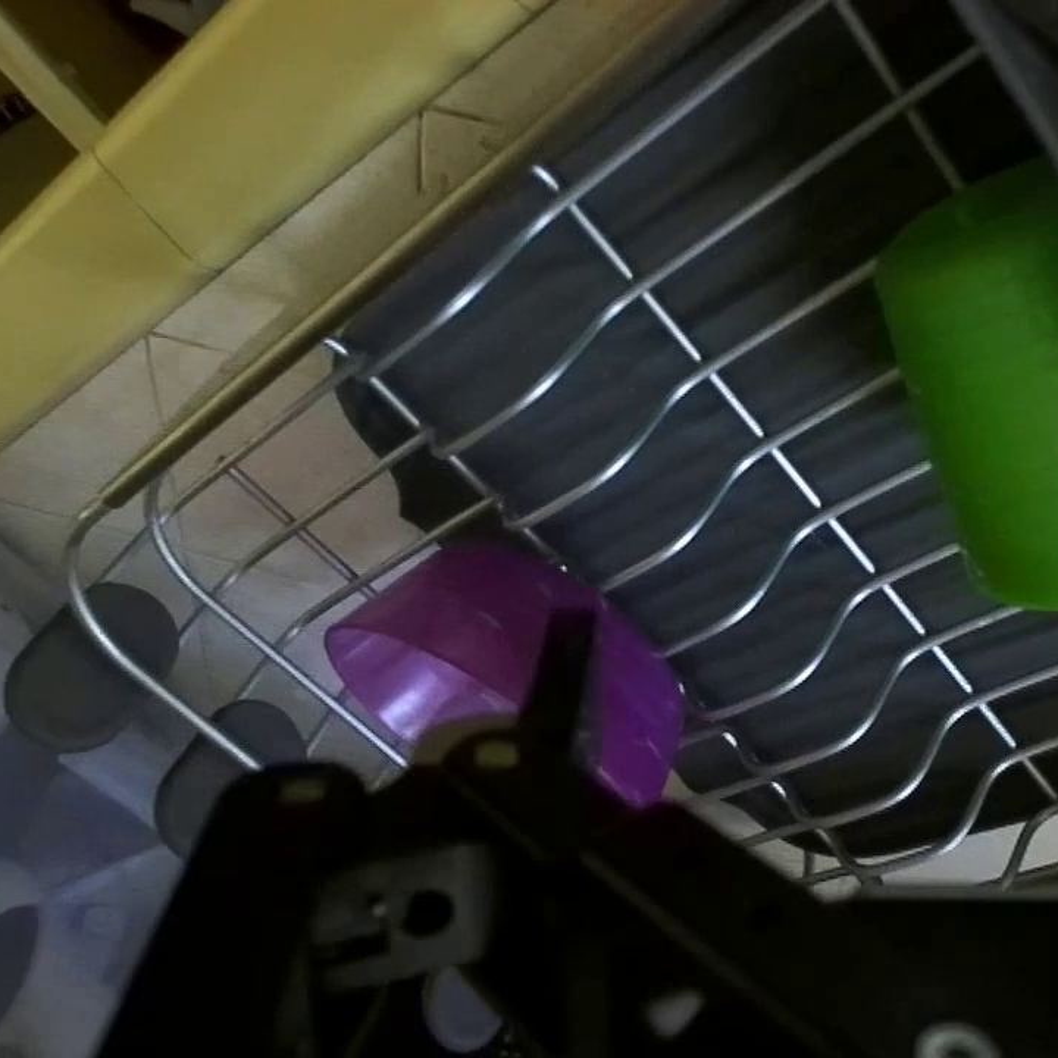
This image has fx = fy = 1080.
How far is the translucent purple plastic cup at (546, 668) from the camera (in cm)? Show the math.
True span: about 10.6 cm
Edges: (341, 619), (684, 701)
Span in pixels = sqrt((684 - 341)^2 + (701 - 619)^2) = 353 px
Depth = focal length * true span / span in pixels = 1080 * 10.6 / 353 = 32.4 cm
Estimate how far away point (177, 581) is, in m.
0.388
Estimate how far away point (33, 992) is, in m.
0.459
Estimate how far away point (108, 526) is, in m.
0.376
